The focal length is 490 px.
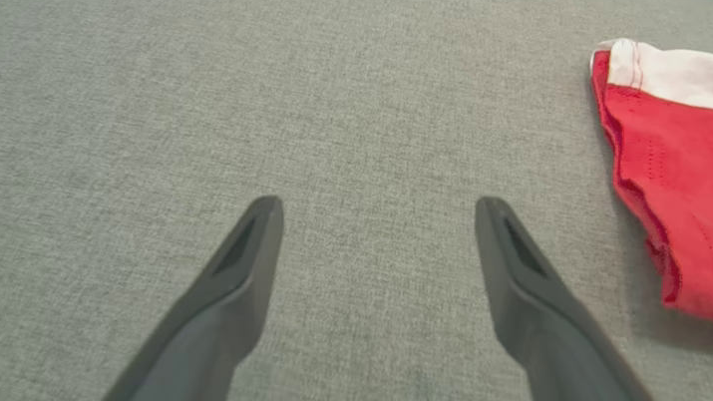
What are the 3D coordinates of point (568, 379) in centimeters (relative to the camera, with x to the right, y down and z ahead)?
(3.0, 2.5, 6.8)

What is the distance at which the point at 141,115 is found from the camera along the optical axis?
20.1 cm

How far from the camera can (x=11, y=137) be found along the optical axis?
0.19m

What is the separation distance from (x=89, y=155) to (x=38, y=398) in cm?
9.0

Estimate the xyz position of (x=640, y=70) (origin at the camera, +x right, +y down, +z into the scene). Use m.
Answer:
(0.135, -0.062, 0.222)

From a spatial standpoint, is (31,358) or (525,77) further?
(525,77)

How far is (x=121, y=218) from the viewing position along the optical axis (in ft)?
0.55

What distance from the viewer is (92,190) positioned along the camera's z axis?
6.91 inches

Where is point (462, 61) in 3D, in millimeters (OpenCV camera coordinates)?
(55, -72, 246)

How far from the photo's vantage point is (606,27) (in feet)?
0.94

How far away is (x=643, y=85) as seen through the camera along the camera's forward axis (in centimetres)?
22.1

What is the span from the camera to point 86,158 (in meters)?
0.18

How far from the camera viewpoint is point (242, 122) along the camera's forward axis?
0.664 feet

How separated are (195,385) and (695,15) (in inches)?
15.62

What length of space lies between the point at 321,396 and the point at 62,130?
14.6cm

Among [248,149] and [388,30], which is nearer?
[248,149]

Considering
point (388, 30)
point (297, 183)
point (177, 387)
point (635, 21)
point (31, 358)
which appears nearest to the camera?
point (177, 387)

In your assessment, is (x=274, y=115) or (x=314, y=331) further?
(x=274, y=115)

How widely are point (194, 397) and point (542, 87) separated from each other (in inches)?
8.67

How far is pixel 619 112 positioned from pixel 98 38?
0.25 metres

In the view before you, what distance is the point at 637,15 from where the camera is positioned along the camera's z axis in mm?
307

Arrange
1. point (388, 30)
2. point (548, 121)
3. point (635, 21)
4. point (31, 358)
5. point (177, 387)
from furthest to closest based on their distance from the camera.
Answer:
point (635, 21) → point (388, 30) → point (548, 121) → point (31, 358) → point (177, 387)

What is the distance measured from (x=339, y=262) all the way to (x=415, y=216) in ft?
0.11
